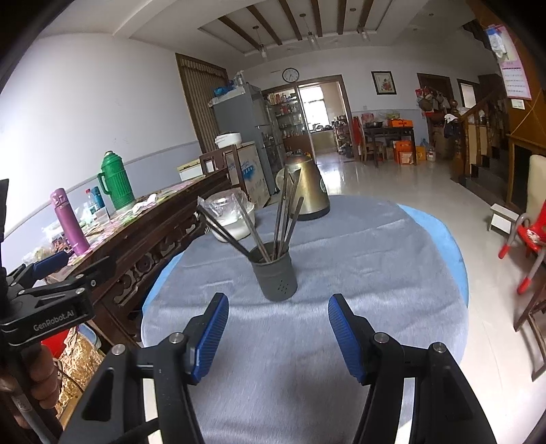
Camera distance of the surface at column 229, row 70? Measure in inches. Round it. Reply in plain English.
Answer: The camera sees the surface at column 229, row 70 at a depth of 127 inches.
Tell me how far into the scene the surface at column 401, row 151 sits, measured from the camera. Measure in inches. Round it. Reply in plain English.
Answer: The camera is separated from the surface at column 401, row 151 by 128 inches.
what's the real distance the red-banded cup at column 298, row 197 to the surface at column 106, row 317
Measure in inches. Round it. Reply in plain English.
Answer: I can't tell, because I don't see any red-banded cup.
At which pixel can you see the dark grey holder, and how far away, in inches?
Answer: column 276, row 277, 15 inches
